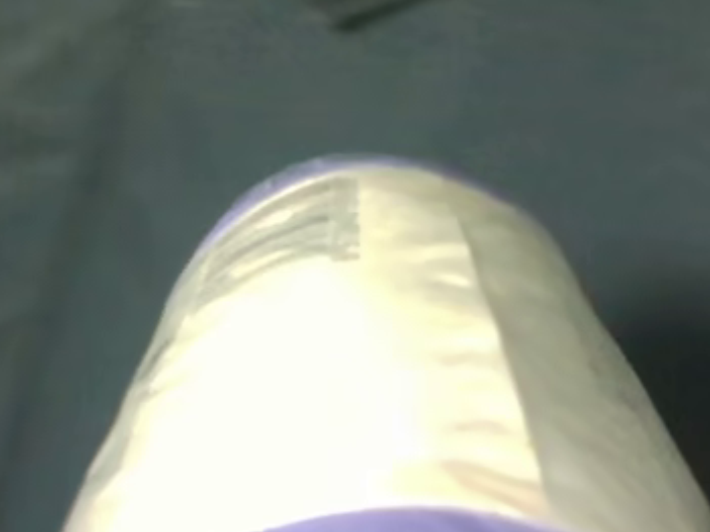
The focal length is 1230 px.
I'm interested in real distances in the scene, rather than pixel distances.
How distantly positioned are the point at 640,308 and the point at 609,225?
0.068 feet

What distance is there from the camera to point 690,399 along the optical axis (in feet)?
0.956

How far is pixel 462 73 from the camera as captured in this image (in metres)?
0.287

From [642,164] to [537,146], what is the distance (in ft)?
0.079

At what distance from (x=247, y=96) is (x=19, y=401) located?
0.323 feet

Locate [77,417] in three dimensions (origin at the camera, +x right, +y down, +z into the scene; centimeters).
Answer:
(-7.1, 3.9, 31.3)

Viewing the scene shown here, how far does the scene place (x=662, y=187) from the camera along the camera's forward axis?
28.5 centimetres

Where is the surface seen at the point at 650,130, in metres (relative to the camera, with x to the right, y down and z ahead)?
(0.067, -0.031, 0.283)

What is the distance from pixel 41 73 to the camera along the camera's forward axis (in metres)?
0.300

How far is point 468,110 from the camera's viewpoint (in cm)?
28.8

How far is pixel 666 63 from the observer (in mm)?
281

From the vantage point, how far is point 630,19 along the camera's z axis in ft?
0.920

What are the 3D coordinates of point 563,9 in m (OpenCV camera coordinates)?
(0.047, -0.058, 0.282)

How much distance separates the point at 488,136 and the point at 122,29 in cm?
9.1

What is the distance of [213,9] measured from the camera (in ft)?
0.959

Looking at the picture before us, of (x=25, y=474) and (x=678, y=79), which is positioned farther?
(x=25, y=474)

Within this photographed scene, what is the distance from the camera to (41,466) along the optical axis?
316 millimetres

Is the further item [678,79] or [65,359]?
[65,359]

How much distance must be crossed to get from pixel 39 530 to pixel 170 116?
114 millimetres
